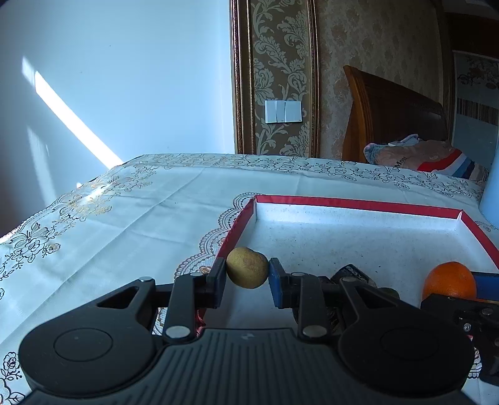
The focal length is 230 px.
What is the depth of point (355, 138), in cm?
106.7
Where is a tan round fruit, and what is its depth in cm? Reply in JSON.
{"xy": [246, 266], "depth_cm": 14.2}
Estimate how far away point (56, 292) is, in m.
0.176
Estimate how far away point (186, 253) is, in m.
0.247
